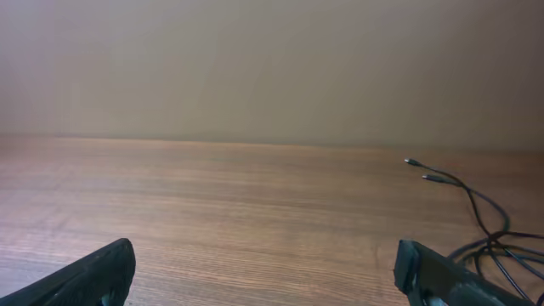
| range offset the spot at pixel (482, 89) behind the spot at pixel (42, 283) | 47.2 cm |
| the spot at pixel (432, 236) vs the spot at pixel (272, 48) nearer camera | the spot at pixel (432, 236) |
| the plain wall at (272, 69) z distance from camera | 58.3 cm |
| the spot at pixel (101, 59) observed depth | 63.4 cm |
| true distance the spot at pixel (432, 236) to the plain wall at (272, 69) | 41.9 cm |
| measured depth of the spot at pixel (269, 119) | 63.4 cm |
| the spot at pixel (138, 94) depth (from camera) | 65.9 cm |
